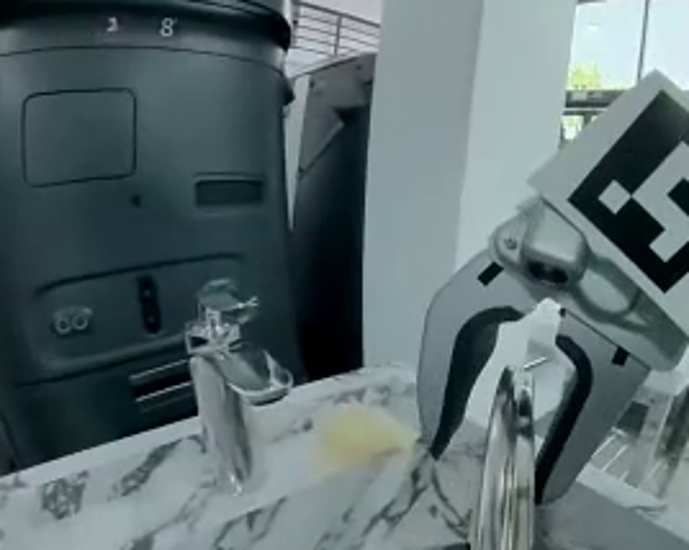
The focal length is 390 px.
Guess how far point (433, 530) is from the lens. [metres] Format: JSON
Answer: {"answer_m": 0.397}
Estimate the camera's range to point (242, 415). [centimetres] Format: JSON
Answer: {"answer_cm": 32.6}
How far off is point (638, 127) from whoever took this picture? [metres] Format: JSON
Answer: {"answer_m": 0.105}
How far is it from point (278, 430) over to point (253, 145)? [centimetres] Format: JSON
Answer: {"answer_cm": 50.7}
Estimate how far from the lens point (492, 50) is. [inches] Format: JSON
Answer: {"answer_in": 19.4}
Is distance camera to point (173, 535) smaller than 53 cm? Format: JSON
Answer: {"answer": true}
